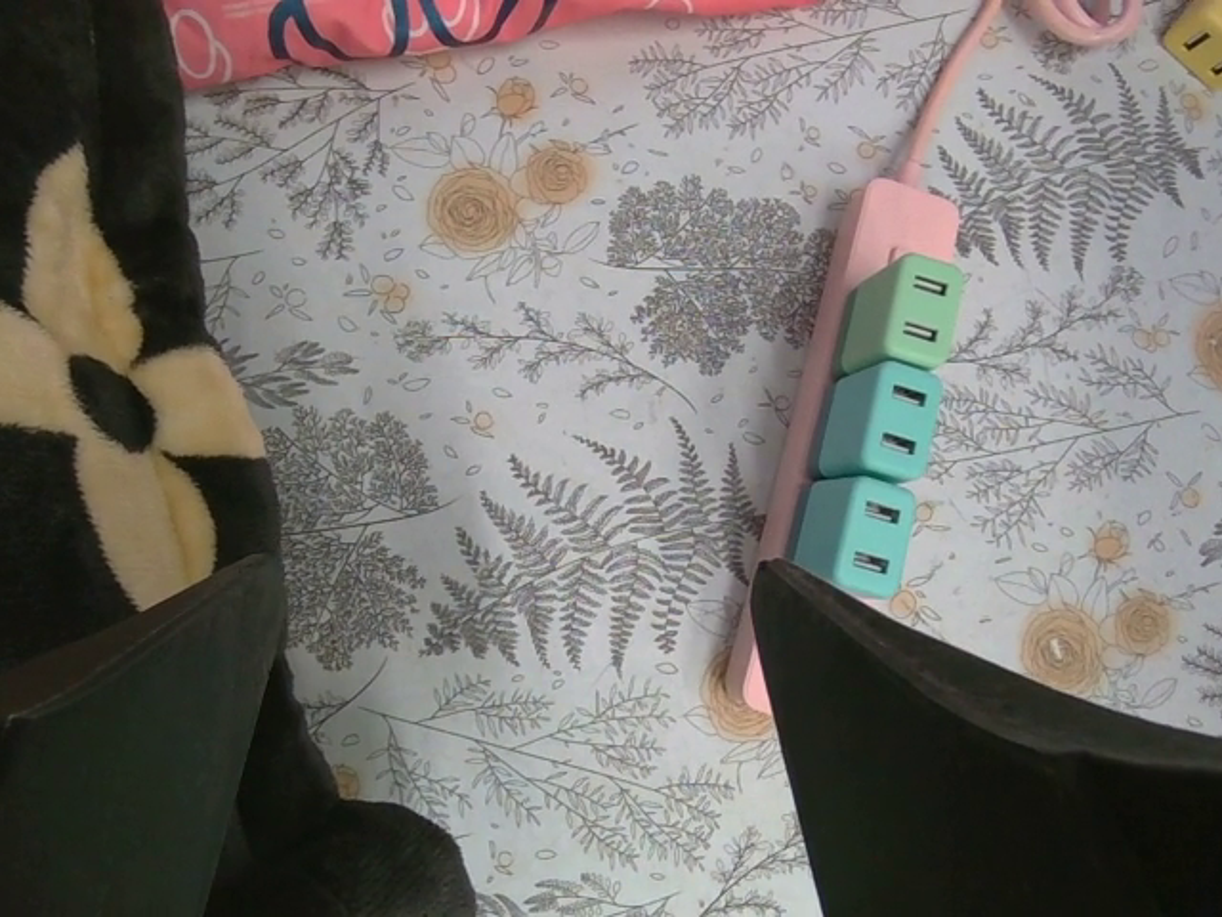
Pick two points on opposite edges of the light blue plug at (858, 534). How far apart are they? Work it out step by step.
Real size ~ 3.9 cm
Opposite edges: (801, 519), (908, 548)
Apparent size = sqrt((908 - 801)**2 + (548 - 519)**2) = 111 px
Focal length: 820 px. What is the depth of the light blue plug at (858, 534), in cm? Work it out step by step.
Depth = focal length * real size / apparent size = 820 * 3.9 / 111 = 28.8 cm
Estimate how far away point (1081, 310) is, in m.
0.381
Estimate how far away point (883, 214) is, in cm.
34.6
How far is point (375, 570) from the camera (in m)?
0.337
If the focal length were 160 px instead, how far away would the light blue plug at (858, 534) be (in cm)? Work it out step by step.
Depth = focal length * real size / apparent size = 160 * 3.9 / 111 = 5.6 cm
